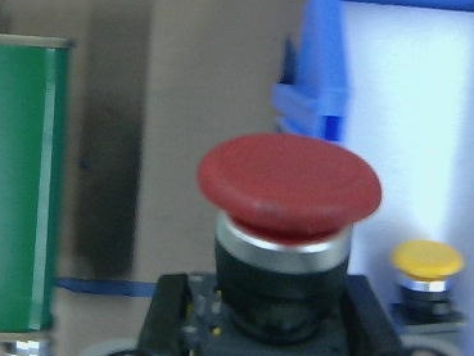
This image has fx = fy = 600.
If the arm must stay on the far side of the red button located at column 289, row 188 from the white foam, which side of the red button located at column 289, row 188 should it be on, right or left? Answer: Left.
To put the white foam dead centre, is aiming the camera a bit more to the right the correct fix? Answer: Yes.
If the red button located at column 289, row 188 were turned to face away from the yellow button located at column 424, row 261, which way would it face in the image, left or right? Answer: Left.
Scanning this photo from bottom to top, which do you reach first, the yellow button located at column 424, row 261 or the red button located at column 289, row 188? Answer: The yellow button.
